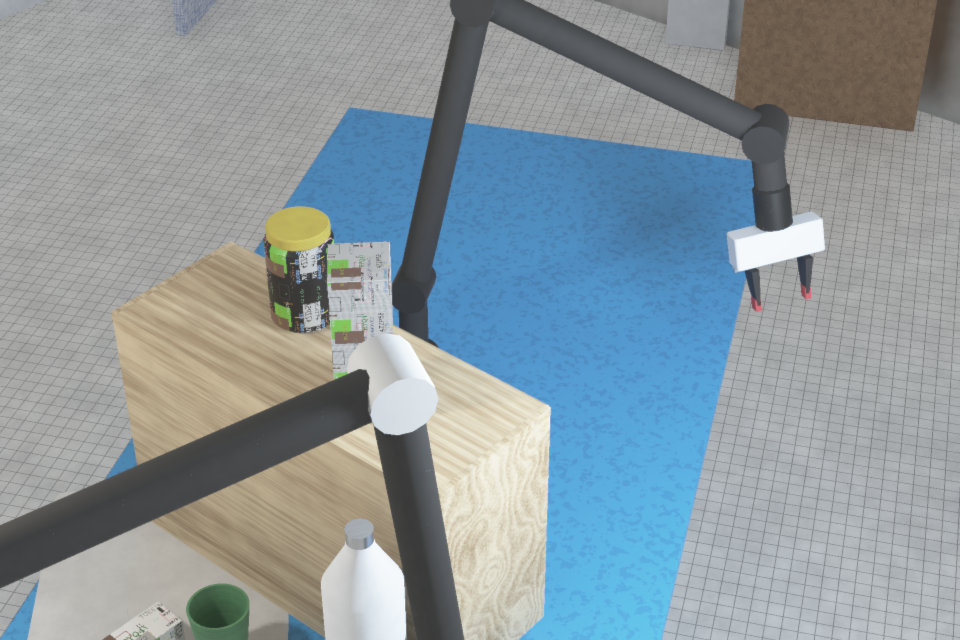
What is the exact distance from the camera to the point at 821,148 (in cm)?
435.7

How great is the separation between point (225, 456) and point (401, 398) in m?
0.159

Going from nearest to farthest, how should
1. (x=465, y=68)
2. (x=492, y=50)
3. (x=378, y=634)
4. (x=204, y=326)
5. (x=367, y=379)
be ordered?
(x=367, y=379), (x=378, y=634), (x=204, y=326), (x=465, y=68), (x=492, y=50)

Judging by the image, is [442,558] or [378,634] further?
[378,634]

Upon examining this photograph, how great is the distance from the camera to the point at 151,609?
1.981m

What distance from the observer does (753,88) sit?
4.468m

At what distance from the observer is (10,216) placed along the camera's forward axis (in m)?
4.101

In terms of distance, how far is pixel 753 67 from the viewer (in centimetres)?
443.1

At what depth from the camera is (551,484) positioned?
2216 millimetres

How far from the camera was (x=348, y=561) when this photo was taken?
1.712 m

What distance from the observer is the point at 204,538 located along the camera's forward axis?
208.2cm

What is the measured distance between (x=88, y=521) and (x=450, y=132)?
0.925 m

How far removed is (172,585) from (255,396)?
36.0cm

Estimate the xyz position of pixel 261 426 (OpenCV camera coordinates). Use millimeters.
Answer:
(-186, 91, 1410)

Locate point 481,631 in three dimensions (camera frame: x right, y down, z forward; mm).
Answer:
(2, 359, 1908)

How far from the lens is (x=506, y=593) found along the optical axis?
1920mm

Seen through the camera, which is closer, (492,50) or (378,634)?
(378,634)

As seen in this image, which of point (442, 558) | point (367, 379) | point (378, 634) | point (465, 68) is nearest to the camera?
point (367, 379)

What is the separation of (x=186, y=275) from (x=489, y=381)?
0.424m

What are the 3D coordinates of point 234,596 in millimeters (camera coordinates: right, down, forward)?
(-288, 325, 1942)

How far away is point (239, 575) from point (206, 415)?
0.250 m

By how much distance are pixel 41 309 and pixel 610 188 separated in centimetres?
158.6

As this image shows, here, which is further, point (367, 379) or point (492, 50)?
point (492, 50)
